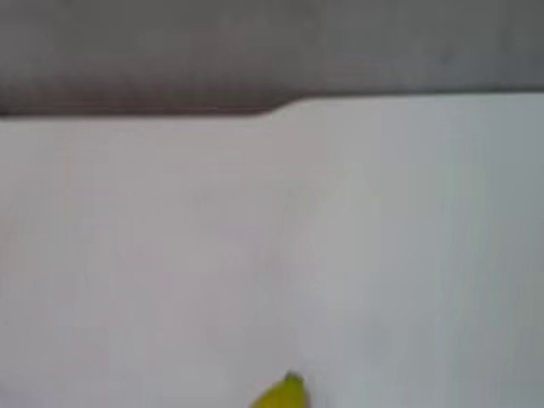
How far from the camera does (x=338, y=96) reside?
1.668 ft

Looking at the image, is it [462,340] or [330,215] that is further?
[330,215]

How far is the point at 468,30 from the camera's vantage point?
0.421 meters

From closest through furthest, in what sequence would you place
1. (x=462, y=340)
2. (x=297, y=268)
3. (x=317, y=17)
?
(x=462, y=340)
(x=297, y=268)
(x=317, y=17)

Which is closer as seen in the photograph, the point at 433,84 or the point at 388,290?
the point at 388,290

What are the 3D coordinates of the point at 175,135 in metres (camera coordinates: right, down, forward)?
(-0.098, -0.067, 0.494)

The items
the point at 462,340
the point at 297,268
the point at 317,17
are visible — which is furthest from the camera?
the point at 317,17

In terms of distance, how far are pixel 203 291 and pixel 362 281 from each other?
0.377ft

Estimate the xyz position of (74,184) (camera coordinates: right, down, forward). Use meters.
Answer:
(-0.186, -0.019, 0.474)

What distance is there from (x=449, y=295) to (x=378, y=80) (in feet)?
0.741

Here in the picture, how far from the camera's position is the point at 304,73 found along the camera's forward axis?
1.617 ft

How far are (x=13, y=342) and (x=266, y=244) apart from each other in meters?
0.196

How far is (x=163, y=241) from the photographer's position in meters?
0.413

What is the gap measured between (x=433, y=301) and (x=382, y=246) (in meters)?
0.054

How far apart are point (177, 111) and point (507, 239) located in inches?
14.35

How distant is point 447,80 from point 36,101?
1.486 feet

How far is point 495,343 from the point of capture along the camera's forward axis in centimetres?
31.8

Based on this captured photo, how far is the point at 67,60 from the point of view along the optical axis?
544 mm

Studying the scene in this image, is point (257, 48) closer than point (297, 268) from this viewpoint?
No

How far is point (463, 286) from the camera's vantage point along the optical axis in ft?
1.132

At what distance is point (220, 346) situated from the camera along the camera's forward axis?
347 millimetres

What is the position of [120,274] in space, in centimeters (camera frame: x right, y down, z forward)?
(-12.1, 5.3, 39.9)

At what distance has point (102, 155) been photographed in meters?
0.494
